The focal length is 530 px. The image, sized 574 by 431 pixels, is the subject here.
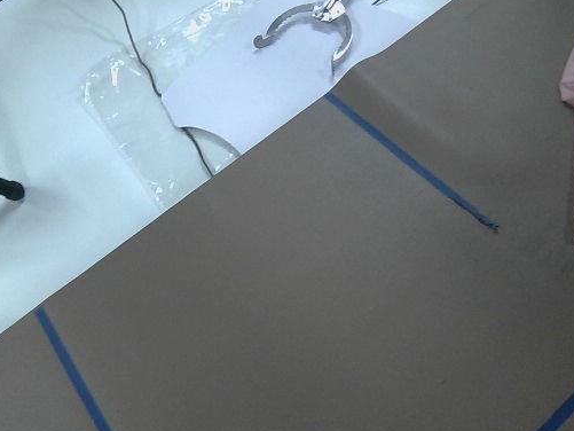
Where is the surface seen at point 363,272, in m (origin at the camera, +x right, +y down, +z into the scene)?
(0.076, 0.056, 0.529)

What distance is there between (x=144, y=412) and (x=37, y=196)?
1.349 ft

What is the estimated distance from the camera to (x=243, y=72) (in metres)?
0.820

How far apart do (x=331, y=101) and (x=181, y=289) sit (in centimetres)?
28.4

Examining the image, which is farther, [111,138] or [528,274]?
[111,138]

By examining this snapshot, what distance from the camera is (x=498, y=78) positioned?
0.626m

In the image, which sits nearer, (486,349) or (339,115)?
(486,349)

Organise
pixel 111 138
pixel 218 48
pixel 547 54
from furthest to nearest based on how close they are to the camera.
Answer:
pixel 218 48 > pixel 111 138 > pixel 547 54

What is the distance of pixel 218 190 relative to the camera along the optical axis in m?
0.597

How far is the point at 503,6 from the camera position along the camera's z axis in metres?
0.681

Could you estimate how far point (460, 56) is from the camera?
2.133ft

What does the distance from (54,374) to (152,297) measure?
119mm

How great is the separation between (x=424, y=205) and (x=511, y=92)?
182mm

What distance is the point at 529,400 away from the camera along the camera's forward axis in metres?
0.454

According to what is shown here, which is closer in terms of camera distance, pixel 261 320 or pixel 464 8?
pixel 261 320

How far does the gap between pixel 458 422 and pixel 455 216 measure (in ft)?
0.654

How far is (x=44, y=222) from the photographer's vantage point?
2.403 feet

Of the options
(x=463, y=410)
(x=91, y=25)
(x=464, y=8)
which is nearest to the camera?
(x=463, y=410)

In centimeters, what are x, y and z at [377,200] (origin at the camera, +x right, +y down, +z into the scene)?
(9.6, -1.6, 56.7)

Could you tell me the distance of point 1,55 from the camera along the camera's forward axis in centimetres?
92.0

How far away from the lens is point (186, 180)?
0.737 metres

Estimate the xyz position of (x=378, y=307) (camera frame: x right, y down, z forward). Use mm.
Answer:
(87, 88, 510)

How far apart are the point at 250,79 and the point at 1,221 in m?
0.415
